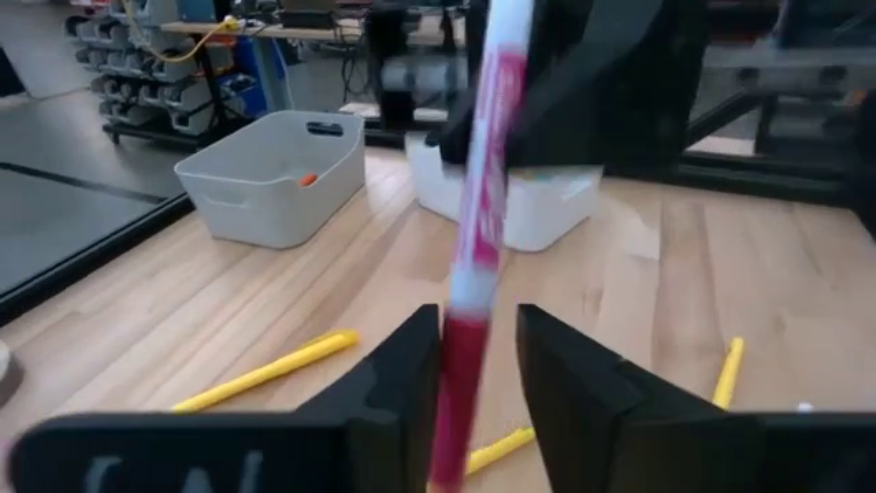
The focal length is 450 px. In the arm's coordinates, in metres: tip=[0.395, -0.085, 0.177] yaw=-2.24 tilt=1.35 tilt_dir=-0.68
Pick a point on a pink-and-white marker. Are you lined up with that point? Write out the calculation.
Pink-and-white marker: at (482, 234)
Spot straight below the gripper: (482, 328)
Gap right in the image: about -0.002 m
Gap up in the image: about 0.002 m
Image right, in the arm's axes = (cos(yaw), sin(yaw)) = (cos(-2.24), sin(-2.24)) = (-0.620, -0.784)
Image up, in the arm's axes = (-sin(yaw), cos(yaw)) = (0.784, -0.620)
Move = gap right * image right + gap up * image up = -0.002 * (-0.620, -0.784) + 0.002 * (0.784, -0.620) = (0.003, 0.000) m
Goal = tip + move = (0.395, -0.085) + (0.003, 0.000) = (0.398, -0.085) m
Length of the move = sqrt(0.003^2 + 0.000^2) = 0.003 m
Lined up (within 0.02 m)? 0.003 < 0.02, so yes
